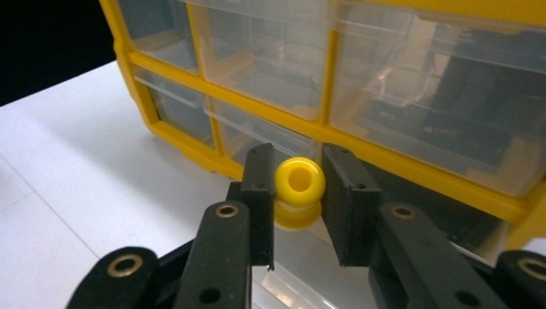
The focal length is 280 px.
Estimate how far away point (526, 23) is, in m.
0.10
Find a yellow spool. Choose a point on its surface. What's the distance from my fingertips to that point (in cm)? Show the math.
Where the fingertips would meet: at (294, 170), depth ≈ 11.2 cm
Yellow spool: at (300, 183), depth ≈ 9.7 cm
Ahead = object depth − fingertip depth = 9.7 − 11.2 = -1.5 cm
Right of the fingertips ≈ 0.1 cm
Down from the fingertips ≈ 0.4 cm
Straight-line distance = √(ahead² + right² + down²) = √((-1.5)² + 0.1² + 0.4²) = 1.6 cm
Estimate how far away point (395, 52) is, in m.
0.14
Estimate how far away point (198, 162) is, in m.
0.34
